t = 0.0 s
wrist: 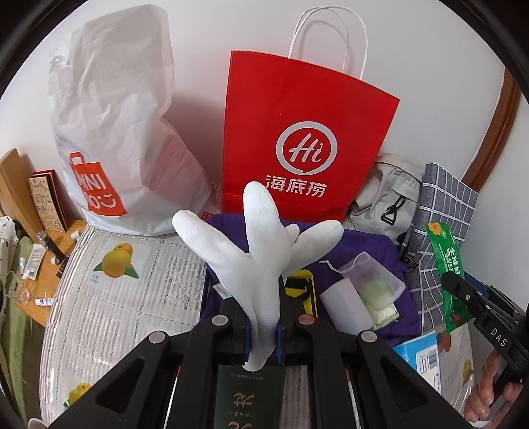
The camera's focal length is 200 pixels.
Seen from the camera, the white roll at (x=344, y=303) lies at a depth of 23.5cm.
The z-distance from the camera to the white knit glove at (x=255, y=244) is 11.2cm.
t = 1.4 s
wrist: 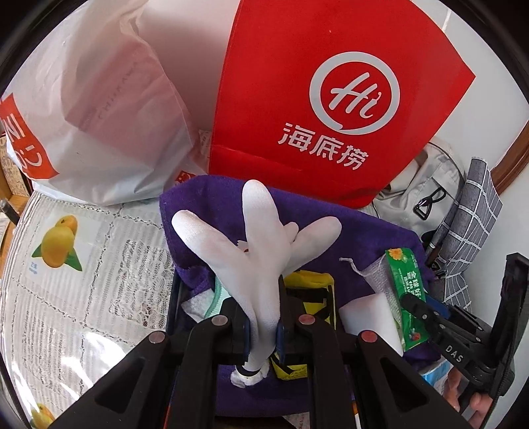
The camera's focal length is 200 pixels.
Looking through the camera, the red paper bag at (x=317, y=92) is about 13.6cm away.
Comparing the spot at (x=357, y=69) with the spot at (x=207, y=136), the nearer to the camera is the spot at (x=357, y=69).
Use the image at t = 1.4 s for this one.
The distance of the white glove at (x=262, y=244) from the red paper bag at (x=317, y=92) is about 13.2cm.
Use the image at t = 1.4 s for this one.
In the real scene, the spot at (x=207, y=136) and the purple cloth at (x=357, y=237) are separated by 23.2cm, point to point.
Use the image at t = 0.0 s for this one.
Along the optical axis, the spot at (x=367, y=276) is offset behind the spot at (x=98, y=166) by 13.5cm.
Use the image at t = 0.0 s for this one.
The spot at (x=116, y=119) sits 13.8cm from the camera.
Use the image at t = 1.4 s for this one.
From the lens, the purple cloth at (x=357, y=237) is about 24.8cm away.
